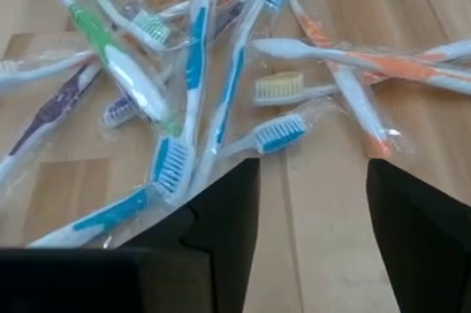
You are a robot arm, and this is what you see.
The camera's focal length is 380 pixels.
Input: From the camera's angle, does the orange brush near x=416, y=62 head right if it's pushed away from the blue brush near x=198, y=62?
Output: Yes
Input: Sweeping your eyes right to left across the picture, which one do you see second, the orange brush near x=416, y=62 or the blue brush near x=198, y=62?
Output: The blue brush
